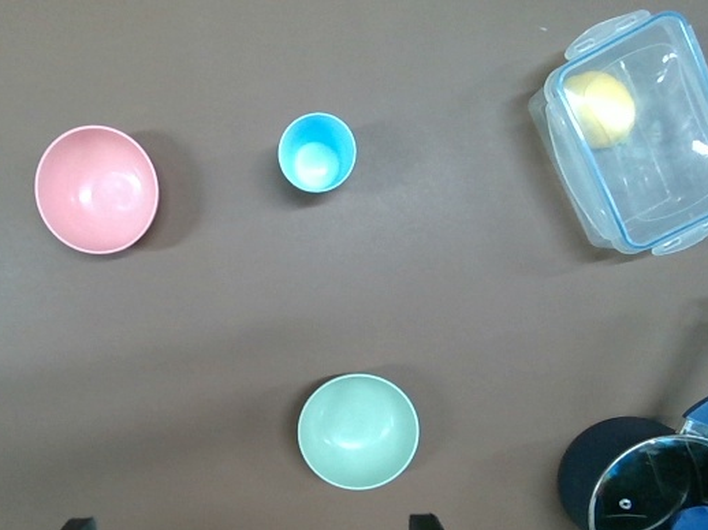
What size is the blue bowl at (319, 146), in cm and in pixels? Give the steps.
Physical size ≈ 8.4 cm
Edge pixels: (317, 112), (317, 191)
Size in the image = 191 - 112 = 79 px
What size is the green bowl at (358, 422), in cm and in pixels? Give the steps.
Physical size ≈ 13.8 cm
Edge pixels: (316, 473), (399, 390)
Size in the image = √((399 - 316)² + (473 - 390)²) = 117 px
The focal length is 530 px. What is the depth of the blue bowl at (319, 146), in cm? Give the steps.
Depth = focal length × physical size / size in the image = 530 × 8.4 / 79 = 56.4 cm
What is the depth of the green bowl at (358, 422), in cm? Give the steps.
Depth = focal length × physical size / size in the image = 530 × 13.8 / 117 = 62.5 cm
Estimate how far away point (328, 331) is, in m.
0.63
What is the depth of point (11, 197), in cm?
62.3
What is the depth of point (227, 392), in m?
0.65
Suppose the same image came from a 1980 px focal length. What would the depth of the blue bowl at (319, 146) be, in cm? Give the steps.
Depth = focal length × physical size / size in the image = 1980 × 8.4 / 79 = 210.5 cm
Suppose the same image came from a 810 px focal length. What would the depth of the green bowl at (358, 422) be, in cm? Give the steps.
Depth = focal length × physical size / size in the image = 810 × 13.8 / 117 = 95.5 cm
